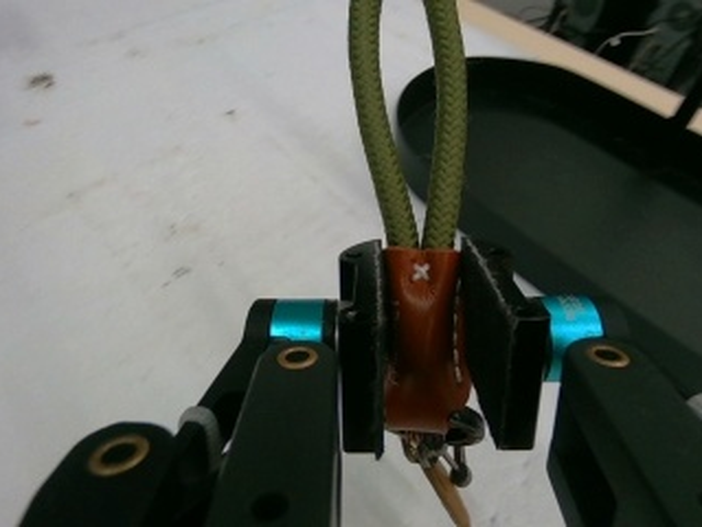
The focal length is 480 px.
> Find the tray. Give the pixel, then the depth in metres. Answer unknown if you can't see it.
(678, 220), 0.279 meters
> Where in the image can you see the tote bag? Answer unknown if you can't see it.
unknown
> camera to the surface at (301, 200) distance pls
about 0.289 meters
